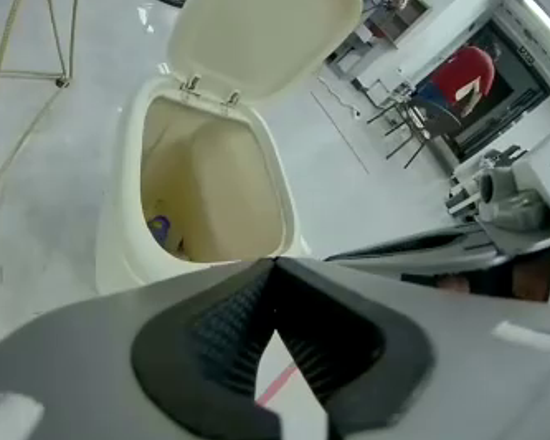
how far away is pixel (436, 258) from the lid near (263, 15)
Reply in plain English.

It's about 285 mm.

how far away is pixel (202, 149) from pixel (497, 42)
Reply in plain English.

It's about 5944 mm.

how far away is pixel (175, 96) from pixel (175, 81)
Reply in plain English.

It's about 21 mm.

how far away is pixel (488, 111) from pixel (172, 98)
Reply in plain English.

It's about 5975 mm.

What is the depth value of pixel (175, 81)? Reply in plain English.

That's 266 mm.

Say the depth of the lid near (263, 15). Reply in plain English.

Maybe 217 mm.

